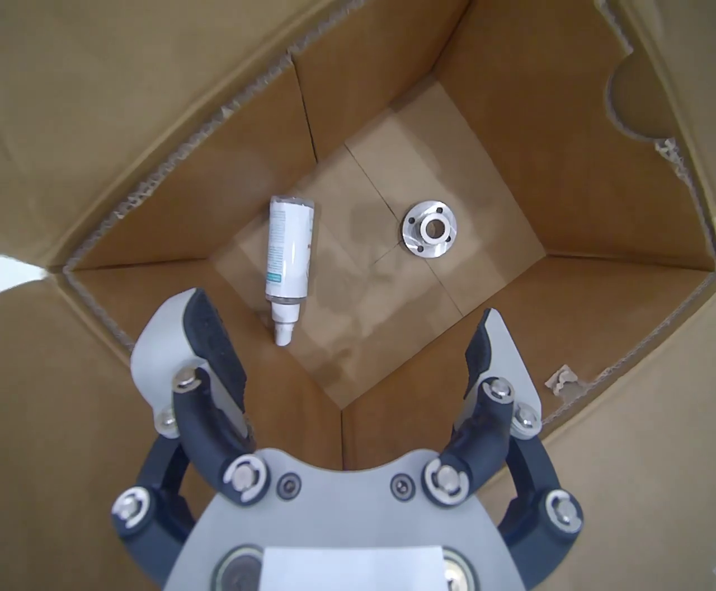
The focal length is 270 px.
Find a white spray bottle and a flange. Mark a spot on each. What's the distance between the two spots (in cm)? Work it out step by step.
White spray bottle: pixel (288, 254), depth: about 23.5 cm
Flange: pixel (430, 229), depth: about 27.2 cm
Gap across the image: about 14.0 cm
Depth gap = 27.2 - 23.5 = 3.7 cm
Straight-line distance = sqrt(gap across the image^2 + depth gap^2) = sqrt(14.0^2 + 3.7^2) = 14.5 cm
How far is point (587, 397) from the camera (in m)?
0.14
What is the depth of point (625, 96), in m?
0.13
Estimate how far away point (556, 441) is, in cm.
13.0
